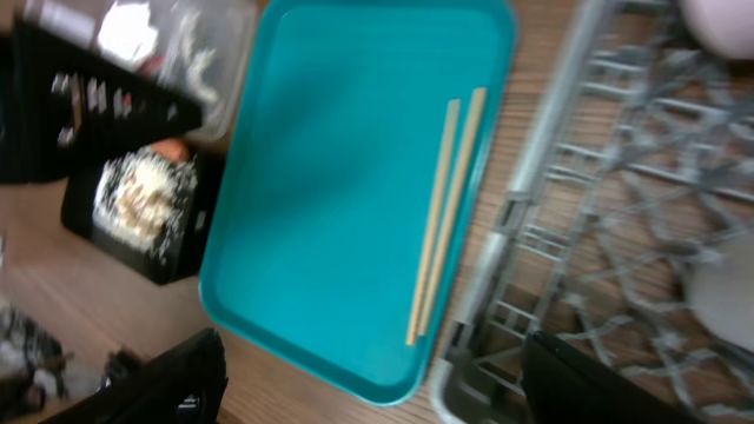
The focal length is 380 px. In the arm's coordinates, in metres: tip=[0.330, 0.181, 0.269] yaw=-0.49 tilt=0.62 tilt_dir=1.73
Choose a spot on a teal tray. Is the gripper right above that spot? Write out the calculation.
Teal tray: pixel (362, 64)
Where the gripper would land: (479, 276)
Offset right in the picture ≈ -0.137 m
Offset up in the picture ≈ 0.209 m
Picture right, in the arm's axes = (cos(yaw), sin(yaw)) = (cos(-0.49), sin(-0.49)) = (0.882, -0.471)
Picture up, in the arm's axes = (-sin(yaw), cos(yaw)) = (0.471, 0.882)
Move = offset right × picture right + offset up × picture up = -0.137 × (0.882, -0.471) + 0.209 × (0.471, 0.882) = (-0.022, 0.249) m
New position = tip + move = (0.330, 0.181) + (-0.022, 0.249) = (0.308, 0.430) m
Distance to move = √((-0.022)² + 0.249²) = 0.250 m
Lined up (within 0.02 m)? 0.250 ≥ 0.02, so no
